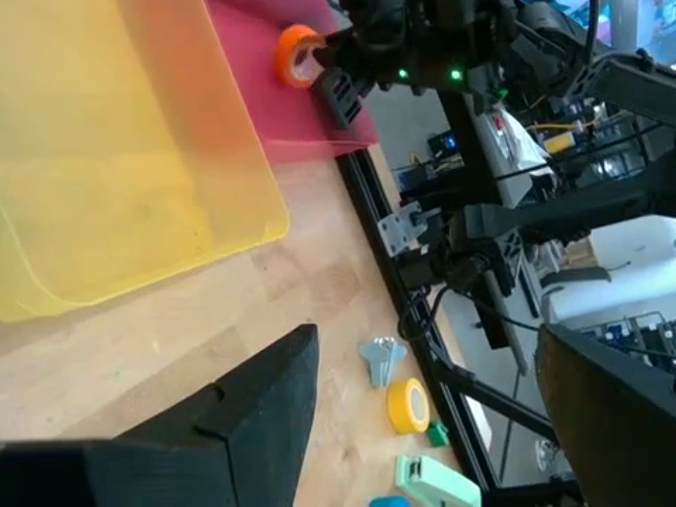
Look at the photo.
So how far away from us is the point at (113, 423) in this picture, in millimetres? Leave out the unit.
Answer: 262
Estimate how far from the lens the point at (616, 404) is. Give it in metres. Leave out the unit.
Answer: 0.070
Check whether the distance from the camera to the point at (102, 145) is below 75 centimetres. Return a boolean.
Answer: True
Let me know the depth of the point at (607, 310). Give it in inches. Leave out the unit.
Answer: 170.9
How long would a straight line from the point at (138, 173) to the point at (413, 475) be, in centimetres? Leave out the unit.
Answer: 39.4
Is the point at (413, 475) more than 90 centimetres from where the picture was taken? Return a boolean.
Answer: False
